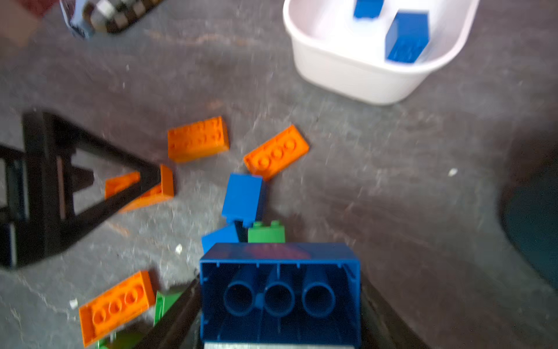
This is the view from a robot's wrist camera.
**Reading the picture as a north-up map, is the orange lego near 117,307 further north than the green cube near 260,234?**
no

**Which edge of the image, left or right, should be trimmed inward to remove the orange lego near 117,307 while keeping the green cube near 260,234?**
left

**If the robot grabbed the orange lego near 117,307 when it meant to grab the blue brick near 245,198, did it err to the right or left?**
left

